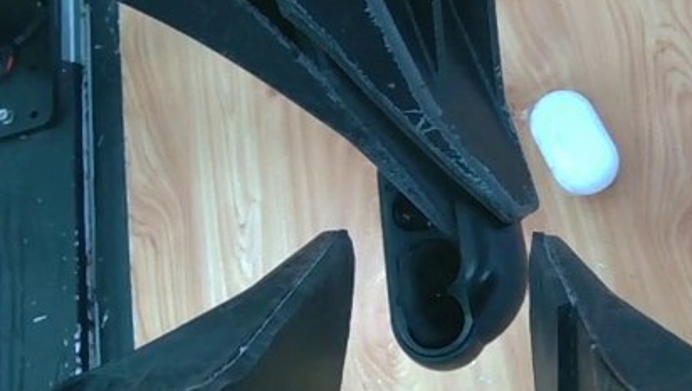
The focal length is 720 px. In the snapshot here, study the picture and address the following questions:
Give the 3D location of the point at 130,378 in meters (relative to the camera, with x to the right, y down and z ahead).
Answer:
(-0.022, 0.019, 0.081)

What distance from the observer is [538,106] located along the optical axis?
1.397ft

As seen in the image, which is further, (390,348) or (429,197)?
(390,348)

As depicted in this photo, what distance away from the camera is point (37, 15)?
58.1cm

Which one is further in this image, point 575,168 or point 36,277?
point 36,277

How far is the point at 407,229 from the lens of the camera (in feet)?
0.62

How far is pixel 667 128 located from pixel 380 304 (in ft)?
0.67

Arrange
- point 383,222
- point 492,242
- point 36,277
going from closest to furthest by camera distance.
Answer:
1. point 492,242
2. point 383,222
3. point 36,277

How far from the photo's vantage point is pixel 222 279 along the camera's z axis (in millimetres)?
482

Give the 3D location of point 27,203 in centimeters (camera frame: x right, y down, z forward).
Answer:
(-21.9, 0.5, 54.6)

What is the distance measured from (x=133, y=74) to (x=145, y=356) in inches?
19.47

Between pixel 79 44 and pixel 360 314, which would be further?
pixel 79 44

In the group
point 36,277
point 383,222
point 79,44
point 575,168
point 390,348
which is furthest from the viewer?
point 79,44

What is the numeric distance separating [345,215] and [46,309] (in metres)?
0.21

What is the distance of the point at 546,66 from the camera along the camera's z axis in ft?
1.48

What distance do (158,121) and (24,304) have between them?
15.0cm

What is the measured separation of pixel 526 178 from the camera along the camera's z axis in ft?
0.56

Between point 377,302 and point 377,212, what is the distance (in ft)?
0.19

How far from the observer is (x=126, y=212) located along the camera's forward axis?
52.5 cm

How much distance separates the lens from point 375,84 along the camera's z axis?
14.3 centimetres

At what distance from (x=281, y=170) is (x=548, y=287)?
0.39 m

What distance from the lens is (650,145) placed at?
415 mm

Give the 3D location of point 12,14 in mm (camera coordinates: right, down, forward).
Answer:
(-240, -134, 564)
